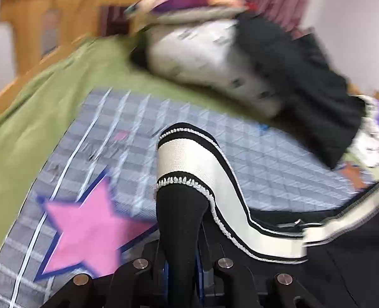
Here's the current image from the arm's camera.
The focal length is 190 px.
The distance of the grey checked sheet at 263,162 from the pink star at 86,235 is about 14.1 inches.
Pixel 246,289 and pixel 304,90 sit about 19.8 inches from each other.
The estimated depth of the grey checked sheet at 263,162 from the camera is 15.7 inches.
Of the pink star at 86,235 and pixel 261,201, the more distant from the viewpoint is pixel 261,201.
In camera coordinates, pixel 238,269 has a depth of 2.7 inches.
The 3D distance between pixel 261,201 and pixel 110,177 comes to 10.1 inches.
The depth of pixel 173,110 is 15.9 inches.
